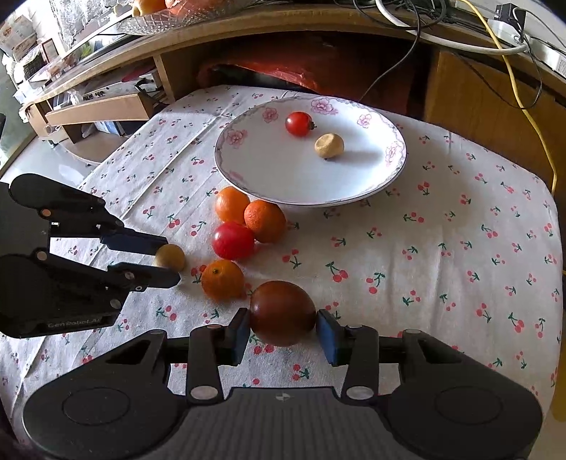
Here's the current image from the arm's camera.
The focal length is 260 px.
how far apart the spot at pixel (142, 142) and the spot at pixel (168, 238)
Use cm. 20.3 cm
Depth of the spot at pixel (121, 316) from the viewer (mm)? 187 mm
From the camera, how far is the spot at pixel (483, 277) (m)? 0.168 m
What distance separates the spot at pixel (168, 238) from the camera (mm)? 231 mm
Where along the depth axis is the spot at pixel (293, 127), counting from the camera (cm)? 27.9 cm
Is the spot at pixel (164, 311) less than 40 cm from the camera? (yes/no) yes
